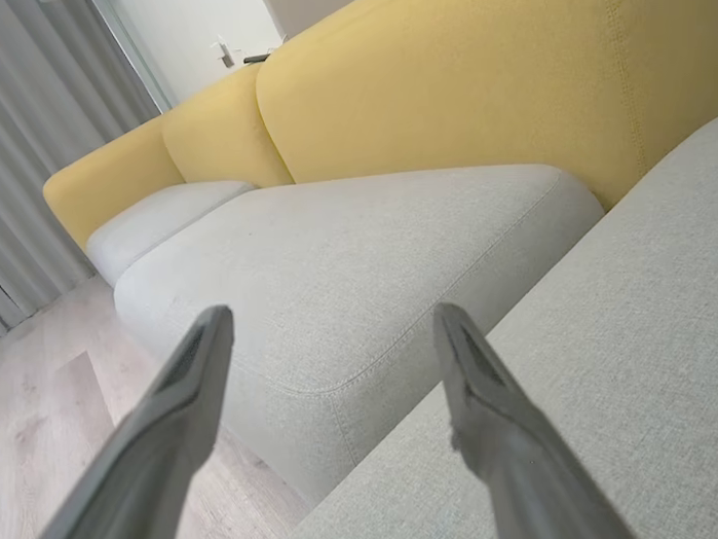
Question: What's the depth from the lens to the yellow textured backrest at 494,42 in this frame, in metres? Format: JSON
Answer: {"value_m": 0.783}

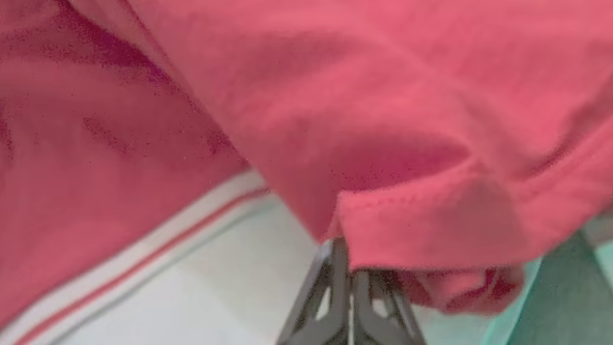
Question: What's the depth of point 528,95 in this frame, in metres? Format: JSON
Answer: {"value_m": 0.147}

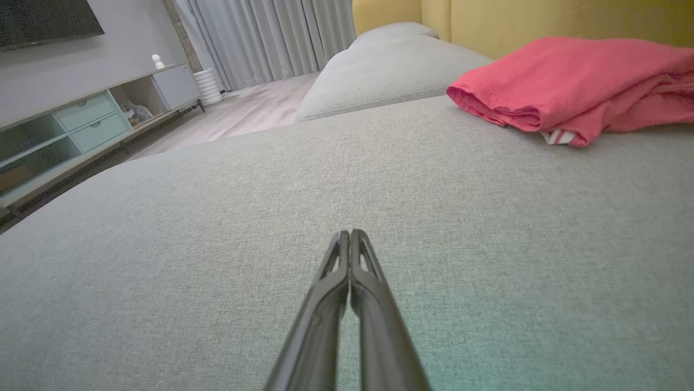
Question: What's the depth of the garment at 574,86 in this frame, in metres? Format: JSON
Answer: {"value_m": 0.214}

